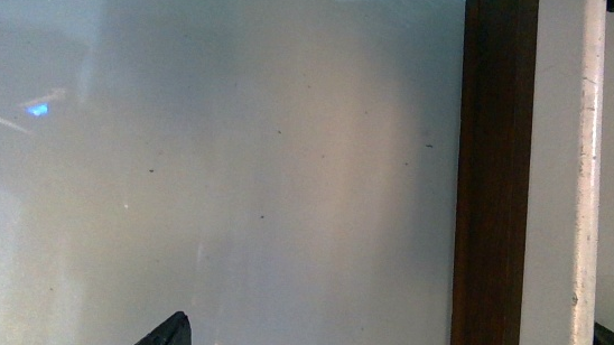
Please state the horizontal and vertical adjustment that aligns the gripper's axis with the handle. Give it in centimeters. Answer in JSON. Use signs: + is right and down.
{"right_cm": 3.6, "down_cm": -2.5}

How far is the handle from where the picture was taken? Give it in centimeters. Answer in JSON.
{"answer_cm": 8.6}

